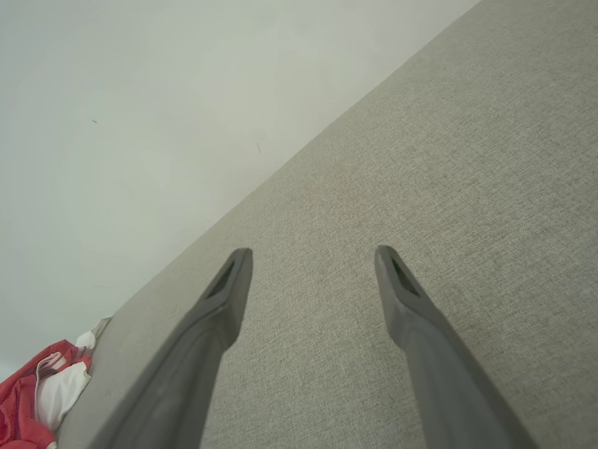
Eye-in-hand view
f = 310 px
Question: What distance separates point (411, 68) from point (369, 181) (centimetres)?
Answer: 20.2 centimetres

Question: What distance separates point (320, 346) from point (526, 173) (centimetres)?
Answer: 16.6 centimetres

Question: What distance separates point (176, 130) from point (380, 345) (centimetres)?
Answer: 61.0 centimetres

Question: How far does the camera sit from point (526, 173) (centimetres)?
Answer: 17.0 centimetres

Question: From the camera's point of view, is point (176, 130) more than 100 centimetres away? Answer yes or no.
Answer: No

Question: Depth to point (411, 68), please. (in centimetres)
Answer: 37.4 centimetres

